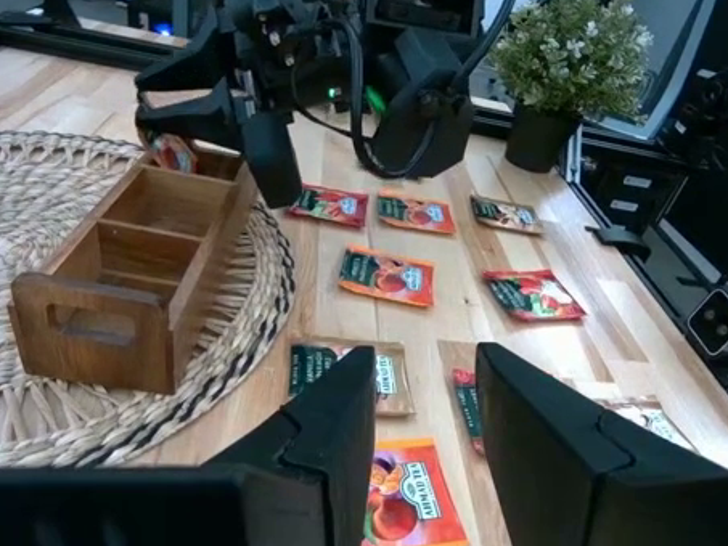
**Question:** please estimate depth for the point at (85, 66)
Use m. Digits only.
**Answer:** 0.657

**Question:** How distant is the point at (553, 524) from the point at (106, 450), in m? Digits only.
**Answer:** 0.246

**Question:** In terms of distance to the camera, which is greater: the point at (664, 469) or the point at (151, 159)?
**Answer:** point at (151, 159)

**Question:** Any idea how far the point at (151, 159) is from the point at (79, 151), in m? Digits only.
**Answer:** 0.136

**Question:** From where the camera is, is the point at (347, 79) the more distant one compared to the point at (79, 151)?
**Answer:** Nope.

